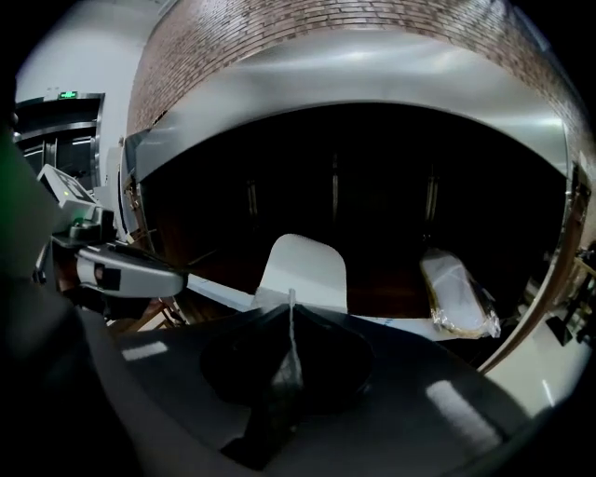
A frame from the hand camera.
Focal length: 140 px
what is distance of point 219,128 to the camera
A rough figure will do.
4 in
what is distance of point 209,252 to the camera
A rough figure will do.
17 in
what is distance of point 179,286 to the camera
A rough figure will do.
4 in
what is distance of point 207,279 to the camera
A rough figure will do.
11 in
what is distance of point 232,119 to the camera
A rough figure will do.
4 in
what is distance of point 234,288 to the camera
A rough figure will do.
10 in
